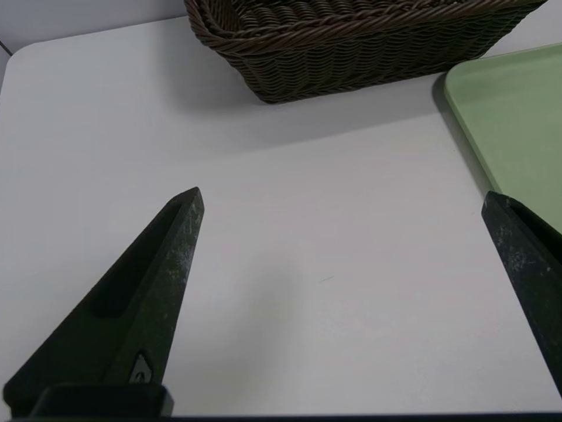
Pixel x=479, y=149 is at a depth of 298 mm.
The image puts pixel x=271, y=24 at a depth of 405 mm.
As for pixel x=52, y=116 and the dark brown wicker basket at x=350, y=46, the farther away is pixel x=52, y=116.
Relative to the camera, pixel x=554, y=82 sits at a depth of 334 mm.
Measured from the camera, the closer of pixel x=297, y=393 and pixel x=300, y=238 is pixel x=297, y=393.
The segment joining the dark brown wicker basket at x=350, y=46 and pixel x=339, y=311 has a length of 201 mm.
